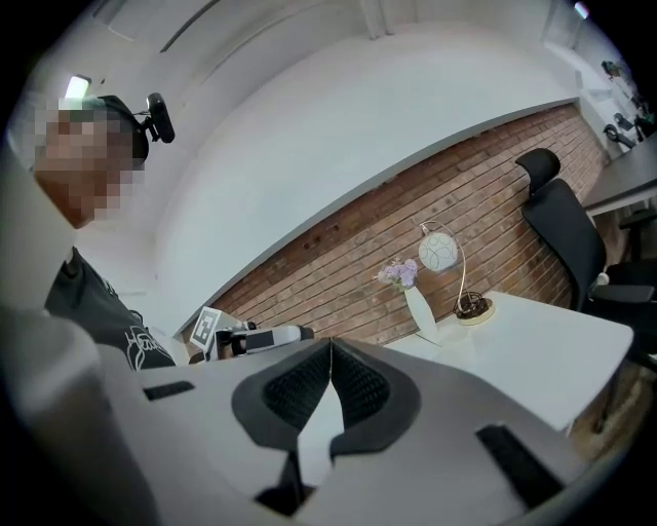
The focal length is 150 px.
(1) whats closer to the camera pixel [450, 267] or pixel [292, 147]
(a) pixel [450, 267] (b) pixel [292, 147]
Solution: a
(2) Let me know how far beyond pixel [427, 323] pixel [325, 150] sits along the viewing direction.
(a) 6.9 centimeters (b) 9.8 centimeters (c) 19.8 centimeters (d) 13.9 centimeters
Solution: d
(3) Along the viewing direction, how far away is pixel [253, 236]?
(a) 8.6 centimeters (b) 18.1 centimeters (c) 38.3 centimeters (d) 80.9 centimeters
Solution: d
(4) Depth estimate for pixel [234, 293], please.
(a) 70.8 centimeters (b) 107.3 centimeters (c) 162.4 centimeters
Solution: b
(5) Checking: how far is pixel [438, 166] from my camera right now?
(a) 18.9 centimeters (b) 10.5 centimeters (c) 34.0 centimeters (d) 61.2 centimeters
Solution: d
